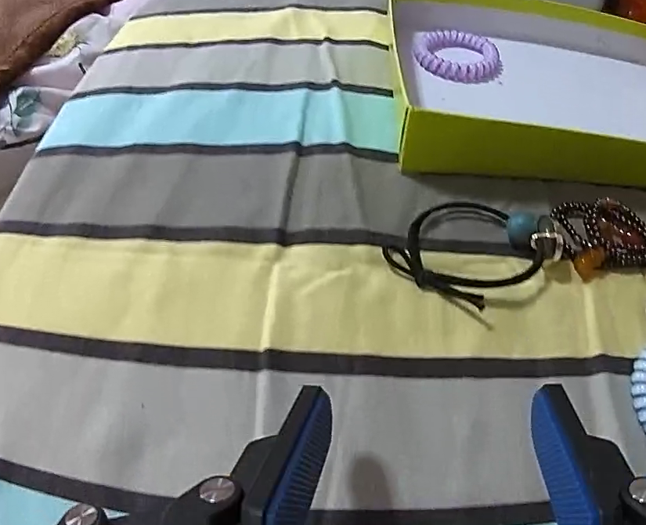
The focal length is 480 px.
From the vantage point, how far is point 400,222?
0.19 meters

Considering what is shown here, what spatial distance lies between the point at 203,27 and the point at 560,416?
0.31 metres

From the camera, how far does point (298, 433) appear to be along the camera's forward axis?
99 mm

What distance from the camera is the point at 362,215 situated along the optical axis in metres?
0.19

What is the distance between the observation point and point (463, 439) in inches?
5.51

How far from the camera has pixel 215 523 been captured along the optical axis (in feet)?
0.24

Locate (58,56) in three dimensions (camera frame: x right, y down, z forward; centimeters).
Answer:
(-28.0, -20.3, 40.5)

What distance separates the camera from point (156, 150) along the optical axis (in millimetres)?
221

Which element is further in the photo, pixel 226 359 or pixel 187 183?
pixel 187 183

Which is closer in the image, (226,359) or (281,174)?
(226,359)

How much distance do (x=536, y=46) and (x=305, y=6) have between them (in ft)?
0.54

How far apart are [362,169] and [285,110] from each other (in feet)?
0.19

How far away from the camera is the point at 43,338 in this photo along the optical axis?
164 mm

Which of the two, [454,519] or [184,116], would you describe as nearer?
[454,519]

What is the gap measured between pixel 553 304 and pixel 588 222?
44 mm

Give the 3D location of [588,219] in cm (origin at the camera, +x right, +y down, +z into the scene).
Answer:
(11.3, -1.9, 18.3)

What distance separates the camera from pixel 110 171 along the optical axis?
0.702ft

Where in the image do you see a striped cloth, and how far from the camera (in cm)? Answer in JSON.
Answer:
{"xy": [185, 171], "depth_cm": 21.1}
